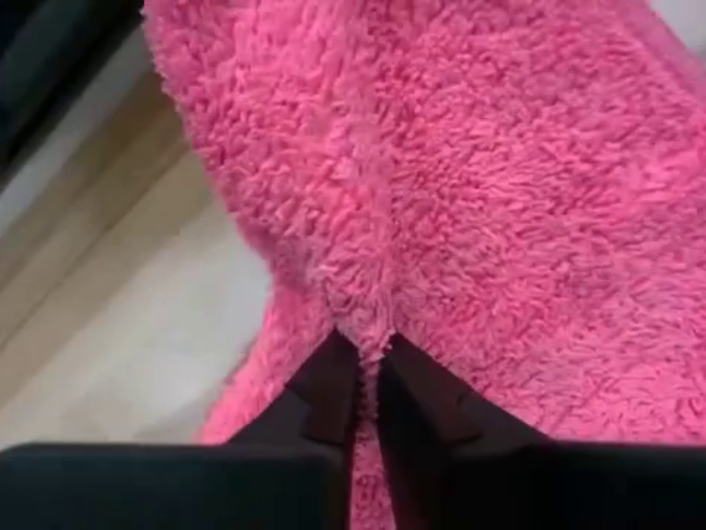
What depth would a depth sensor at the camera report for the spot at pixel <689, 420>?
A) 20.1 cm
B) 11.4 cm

B)

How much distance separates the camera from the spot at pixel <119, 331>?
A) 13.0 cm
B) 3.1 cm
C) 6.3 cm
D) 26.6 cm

A)

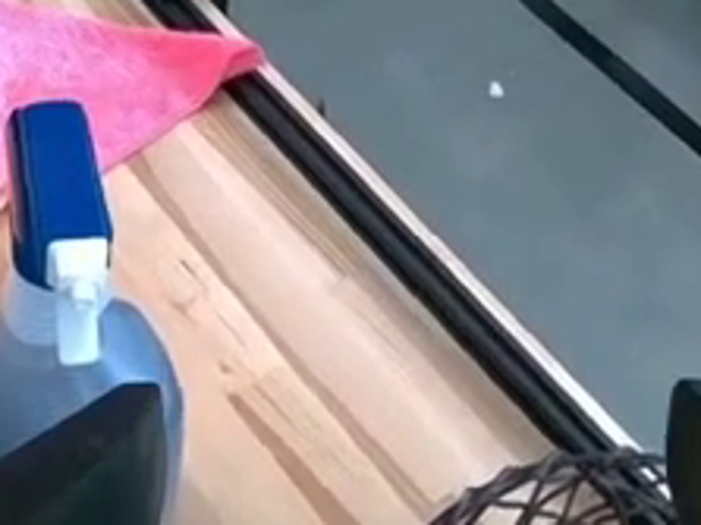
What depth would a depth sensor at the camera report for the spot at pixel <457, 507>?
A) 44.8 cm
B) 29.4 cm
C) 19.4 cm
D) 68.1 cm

A)

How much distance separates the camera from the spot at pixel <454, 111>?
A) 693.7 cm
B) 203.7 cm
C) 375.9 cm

B)

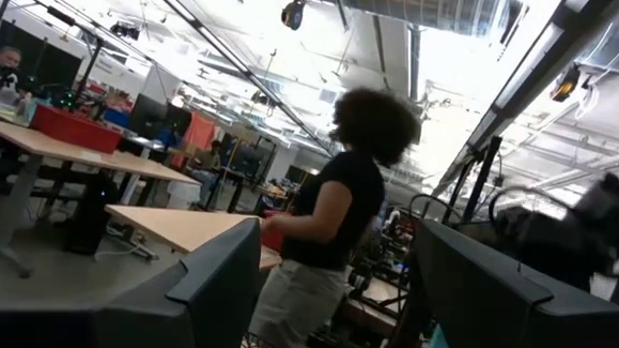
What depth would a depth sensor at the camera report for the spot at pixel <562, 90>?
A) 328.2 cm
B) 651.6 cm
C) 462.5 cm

A)

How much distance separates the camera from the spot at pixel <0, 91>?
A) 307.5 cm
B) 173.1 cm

A)

